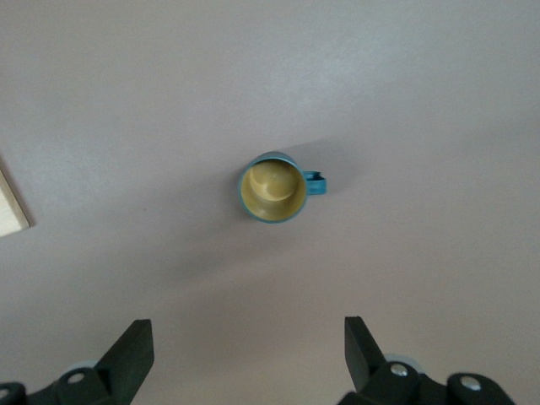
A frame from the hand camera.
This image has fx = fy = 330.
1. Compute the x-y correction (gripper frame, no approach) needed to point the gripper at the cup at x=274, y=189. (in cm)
right 1.8 centimetres, then up 4.3 centimetres
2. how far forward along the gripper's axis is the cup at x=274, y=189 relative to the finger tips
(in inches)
about 13.0 inches
